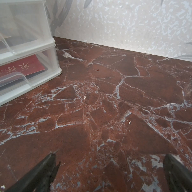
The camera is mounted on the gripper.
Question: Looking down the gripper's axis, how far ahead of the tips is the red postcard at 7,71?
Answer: Approximately 122 millimeters

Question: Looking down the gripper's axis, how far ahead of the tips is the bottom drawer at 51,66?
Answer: Approximately 186 millimeters

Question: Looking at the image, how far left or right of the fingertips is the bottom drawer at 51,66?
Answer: 133 millimeters to the left

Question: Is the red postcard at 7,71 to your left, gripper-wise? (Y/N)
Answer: Y

